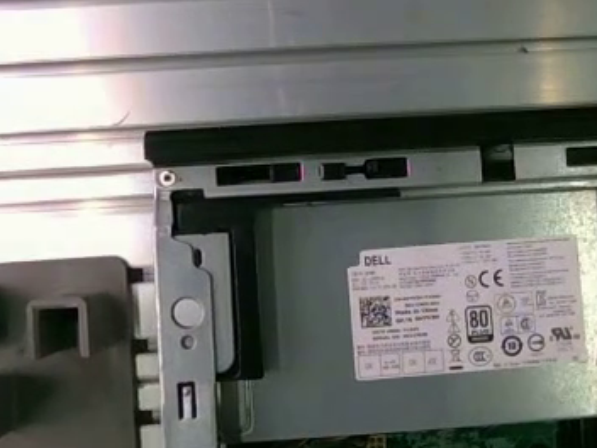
Question: Camera distance of point (175, 4)? Give it in centimeters.
Answer: I'd estimate 38.4 centimeters.

Question: Tell me the distance from the camera to point (516, 34). Give it in centimeters.
Answer: Roughly 38.2 centimeters.

Question: Could you tell me how far apart point (197, 189) and point (5, 175) really are? Give it in centimeters.
Answer: Roughly 21.7 centimeters.

Question: closer to camera: point (197, 436) or point (5, 175)?
Answer: Point (197, 436) sits closer.

Question: Distance of point (341, 89) from camera < 79 centimeters? Return a boolean.
Answer: true

Question: Where along the depth axis is point (499, 345), counting from the camera? Give it in centimeters.
Answer: It's 21.9 centimeters away.

Question: I'm wondering how far point (499, 345) is from point (341, 89). Give it in centimeters.
Answer: approx 20.5 centimeters

